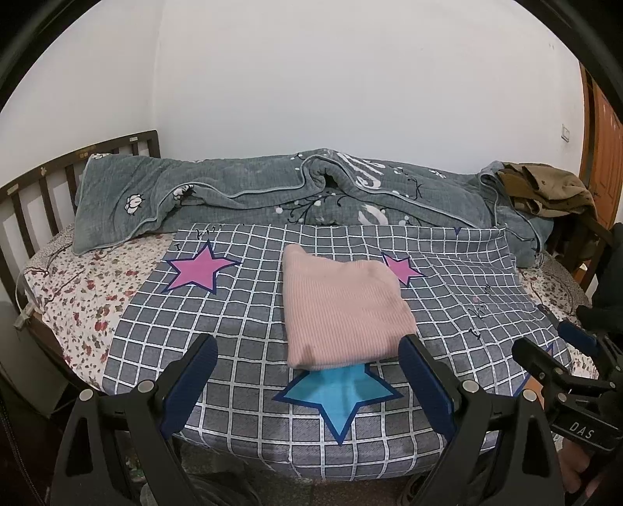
The range from the camera to the garment at (x=349, y=311) is 33.9 cm.
Relative to the camera, point (x=161, y=329) sits at a depth of 34.9 cm.
Going straight from the grey checked sheet at (x=241, y=311) to the garment at (x=349, y=311) covers 18.6 cm.
Taking depth into account, point (x=161, y=329) and the blue star at (x=338, y=393) are 30.8 cm apart.
The depth of the grey checked sheet at (x=241, y=311) is 40.2 cm.
Point (x=280, y=461) and point (x=266, y=439) are 3.9 cm apart.
The distance from point (x=294, y=246) to point (x=181, y=164) is 58.0 cm.
The distance between the camera and point (x=280, y=461) comes out to 24.3 cm.
